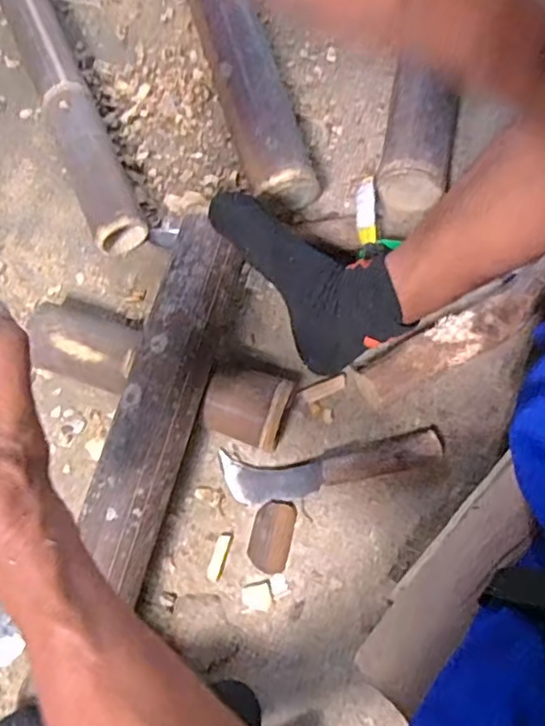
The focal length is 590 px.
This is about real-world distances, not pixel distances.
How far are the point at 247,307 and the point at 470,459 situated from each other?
1.013ft

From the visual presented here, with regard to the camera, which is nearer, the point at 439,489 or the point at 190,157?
the point at 439,489

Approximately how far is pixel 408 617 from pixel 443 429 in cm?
24.0

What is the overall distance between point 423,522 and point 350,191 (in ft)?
1.366

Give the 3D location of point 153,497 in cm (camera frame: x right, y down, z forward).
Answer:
(-11.6, 13.0, 57.0)

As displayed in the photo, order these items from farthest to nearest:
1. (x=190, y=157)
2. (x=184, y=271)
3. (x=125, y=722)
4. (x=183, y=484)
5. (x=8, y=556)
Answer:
(x=190, y=157)
(x=183, y=484)
(x=184, y=271)
(x=8, y=556)
(x=125, y=722)

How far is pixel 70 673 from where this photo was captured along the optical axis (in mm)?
269

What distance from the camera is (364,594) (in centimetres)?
63.2

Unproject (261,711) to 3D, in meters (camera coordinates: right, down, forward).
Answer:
(-0.012, 0.348, 0.592)

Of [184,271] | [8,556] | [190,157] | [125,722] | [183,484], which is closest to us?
[125,722]

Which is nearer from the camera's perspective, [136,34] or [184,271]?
[184,271]

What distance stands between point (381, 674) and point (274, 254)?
39.1 centimetres

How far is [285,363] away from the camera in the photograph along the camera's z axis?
71.1 cm

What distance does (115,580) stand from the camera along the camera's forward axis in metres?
0.543

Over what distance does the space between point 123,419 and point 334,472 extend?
0.237 meters

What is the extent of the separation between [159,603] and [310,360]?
12.26 inches

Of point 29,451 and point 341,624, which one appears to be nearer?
point 29,451

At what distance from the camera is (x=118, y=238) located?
0.717 metres

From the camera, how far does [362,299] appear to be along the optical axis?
0.598m

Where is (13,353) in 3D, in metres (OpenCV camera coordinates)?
(-0.140, -0.005, 0.313)

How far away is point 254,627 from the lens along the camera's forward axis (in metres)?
0.623

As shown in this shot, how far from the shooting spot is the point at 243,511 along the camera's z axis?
2.147 feet

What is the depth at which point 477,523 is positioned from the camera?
1.714 feet
